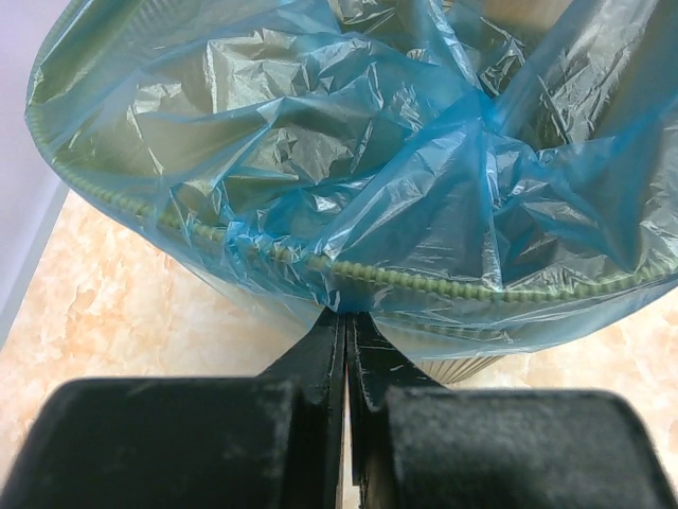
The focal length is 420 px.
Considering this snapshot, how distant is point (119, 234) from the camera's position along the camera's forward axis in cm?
49.3

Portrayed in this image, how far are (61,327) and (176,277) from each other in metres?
0.14

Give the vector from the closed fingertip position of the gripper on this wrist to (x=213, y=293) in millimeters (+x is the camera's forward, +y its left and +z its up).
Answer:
(292, 141, -21)

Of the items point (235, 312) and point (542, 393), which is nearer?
point (542, 393)

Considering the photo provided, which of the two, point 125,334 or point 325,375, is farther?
point 125,334

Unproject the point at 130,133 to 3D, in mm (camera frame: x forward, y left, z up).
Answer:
(180, 94, 54)

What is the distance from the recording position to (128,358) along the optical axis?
1.389ft

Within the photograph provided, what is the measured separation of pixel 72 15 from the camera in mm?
183

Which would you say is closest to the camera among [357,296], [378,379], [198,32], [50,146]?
[378,379]

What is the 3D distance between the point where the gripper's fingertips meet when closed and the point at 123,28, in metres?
0.18

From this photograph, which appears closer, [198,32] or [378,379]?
[378,379]

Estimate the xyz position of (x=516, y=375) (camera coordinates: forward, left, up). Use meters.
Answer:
(0.362, -0.151, -0.106)

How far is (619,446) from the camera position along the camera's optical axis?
0.100 ft

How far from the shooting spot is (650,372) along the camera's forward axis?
0.35 metres

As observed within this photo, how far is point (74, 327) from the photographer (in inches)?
17.67

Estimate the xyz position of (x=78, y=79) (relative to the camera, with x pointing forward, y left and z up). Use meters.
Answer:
(0.185, 0.120, 0.080)

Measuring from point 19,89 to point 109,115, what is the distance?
0.47 m

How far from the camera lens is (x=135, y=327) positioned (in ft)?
1.44

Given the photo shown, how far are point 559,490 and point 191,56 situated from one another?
23.2 centimetres

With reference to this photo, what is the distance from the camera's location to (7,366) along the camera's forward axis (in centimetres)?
44.1

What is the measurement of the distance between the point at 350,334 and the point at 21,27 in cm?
65.2

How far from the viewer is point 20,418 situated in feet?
1.36

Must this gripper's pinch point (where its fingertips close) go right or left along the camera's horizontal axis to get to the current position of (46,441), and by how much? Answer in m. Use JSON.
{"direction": "left", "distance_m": 0.024}

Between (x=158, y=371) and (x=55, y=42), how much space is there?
32.1 centimetres

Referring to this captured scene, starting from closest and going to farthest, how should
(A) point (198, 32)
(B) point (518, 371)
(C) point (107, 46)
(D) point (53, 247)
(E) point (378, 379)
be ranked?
(E) point (378, 379) → (C) point (107, 46) → (A) point (198, 32) → (B) point (518, 371) → (D) point (53, 247)

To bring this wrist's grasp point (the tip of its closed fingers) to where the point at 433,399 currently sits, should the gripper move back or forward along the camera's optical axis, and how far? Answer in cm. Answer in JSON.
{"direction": "back", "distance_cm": 11.6}
